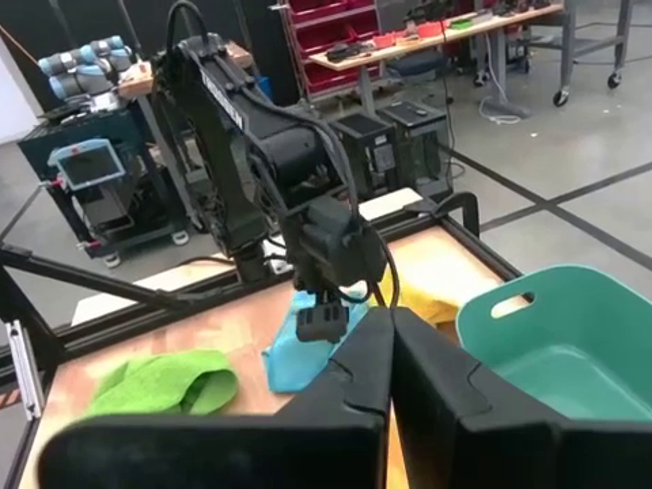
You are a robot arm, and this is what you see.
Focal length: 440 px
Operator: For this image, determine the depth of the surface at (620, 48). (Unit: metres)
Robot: Estimated at 3.42 metres.
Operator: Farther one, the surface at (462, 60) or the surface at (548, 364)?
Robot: The surface at (462, 60) sits farther back.
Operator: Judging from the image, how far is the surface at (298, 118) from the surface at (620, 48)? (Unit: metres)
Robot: roughly 4.10 metres
